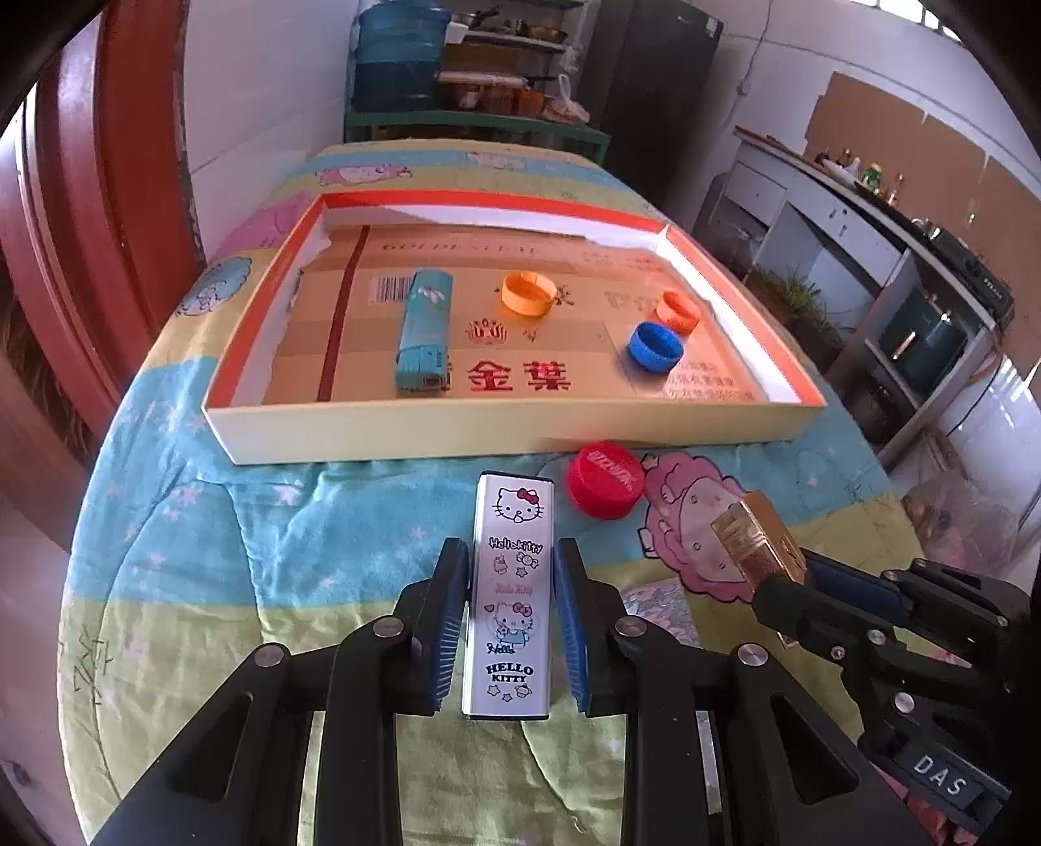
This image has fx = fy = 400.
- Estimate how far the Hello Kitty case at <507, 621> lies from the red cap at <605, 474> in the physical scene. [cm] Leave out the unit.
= 6.7
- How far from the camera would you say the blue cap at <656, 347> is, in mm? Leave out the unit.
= 217
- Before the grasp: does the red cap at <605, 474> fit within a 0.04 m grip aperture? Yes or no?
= Yes.
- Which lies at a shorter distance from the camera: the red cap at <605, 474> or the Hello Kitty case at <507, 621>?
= Hello Kitty case
